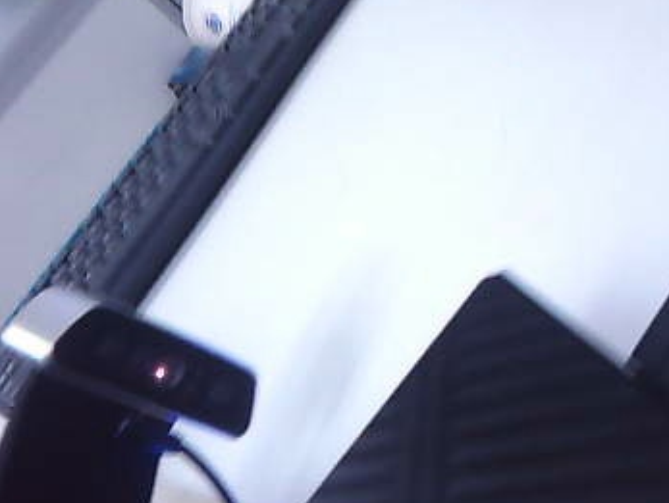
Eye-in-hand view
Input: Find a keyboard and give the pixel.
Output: x=197, y=135
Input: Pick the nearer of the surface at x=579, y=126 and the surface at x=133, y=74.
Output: In the comparison between the surface at x=579, y=126 and the surface at x=133, y=74, the closer to the camera is the surface at x=579, y=126.
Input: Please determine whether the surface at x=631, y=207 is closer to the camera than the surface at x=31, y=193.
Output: yes
